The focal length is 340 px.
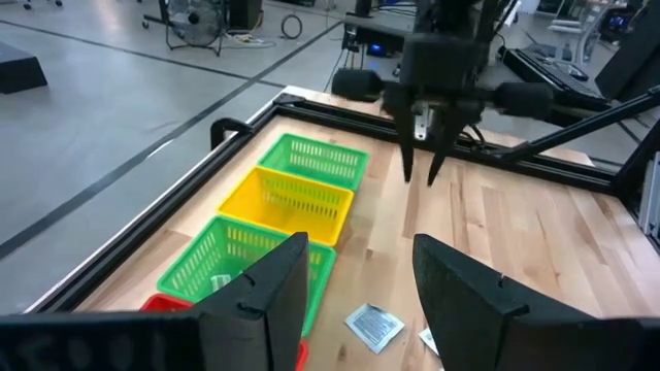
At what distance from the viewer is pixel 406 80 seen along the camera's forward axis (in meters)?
0.285

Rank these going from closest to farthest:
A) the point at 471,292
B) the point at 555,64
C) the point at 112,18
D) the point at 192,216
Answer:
1. the point at 471,292
2. the point at 192,216
3. the point at 555,64
4. the point at 112,18

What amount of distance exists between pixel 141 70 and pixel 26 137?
1.241 metres

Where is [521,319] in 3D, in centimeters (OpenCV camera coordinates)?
(3.2, 2.3, 5.7)

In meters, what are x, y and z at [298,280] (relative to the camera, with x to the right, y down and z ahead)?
(-0.009, 0.024, 0.087)

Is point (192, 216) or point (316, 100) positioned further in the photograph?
point (316, 100)

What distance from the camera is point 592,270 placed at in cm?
48.0

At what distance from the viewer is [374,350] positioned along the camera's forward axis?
0.354m

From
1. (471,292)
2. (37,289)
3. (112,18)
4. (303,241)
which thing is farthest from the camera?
(112,18)

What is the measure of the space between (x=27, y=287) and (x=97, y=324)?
1.667 meters

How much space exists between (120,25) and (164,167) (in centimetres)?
297.9

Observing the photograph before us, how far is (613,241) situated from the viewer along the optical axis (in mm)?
535

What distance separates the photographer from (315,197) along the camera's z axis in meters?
0.490

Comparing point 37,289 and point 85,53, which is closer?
point 37,289

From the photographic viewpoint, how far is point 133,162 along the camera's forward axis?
1874mm

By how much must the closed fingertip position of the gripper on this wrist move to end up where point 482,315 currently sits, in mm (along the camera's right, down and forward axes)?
(20, 6, -43)

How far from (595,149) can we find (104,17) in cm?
529.2

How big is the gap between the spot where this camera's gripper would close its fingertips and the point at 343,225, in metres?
0.401

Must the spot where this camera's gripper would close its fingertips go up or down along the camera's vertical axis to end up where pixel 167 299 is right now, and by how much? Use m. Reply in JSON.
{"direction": "down", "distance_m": 0.083}

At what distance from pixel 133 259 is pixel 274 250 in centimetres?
40.1

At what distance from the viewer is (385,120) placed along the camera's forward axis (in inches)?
29.59

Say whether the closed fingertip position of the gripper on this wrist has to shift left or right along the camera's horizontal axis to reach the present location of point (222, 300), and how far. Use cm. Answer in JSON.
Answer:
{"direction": "left", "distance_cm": 3.1}

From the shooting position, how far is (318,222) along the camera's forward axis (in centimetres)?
50.2

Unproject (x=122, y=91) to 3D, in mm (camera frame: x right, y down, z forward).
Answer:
(-1648, -761, 2593)

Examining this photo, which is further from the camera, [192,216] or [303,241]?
[192,216]

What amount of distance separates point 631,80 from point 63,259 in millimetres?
4602

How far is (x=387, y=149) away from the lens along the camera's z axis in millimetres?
700
